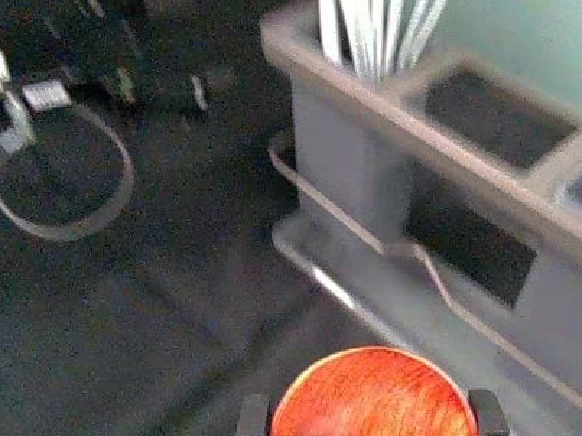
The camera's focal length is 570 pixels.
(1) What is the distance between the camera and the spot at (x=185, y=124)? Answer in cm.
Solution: 48 cm
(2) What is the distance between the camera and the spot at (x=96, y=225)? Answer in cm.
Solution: 41 cm
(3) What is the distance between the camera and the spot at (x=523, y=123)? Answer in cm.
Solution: 23 cm
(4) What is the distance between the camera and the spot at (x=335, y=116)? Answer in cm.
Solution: 27 cm
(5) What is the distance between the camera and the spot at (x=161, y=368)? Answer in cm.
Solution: 34 cm
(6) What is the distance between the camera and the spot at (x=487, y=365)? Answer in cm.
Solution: 32 cm
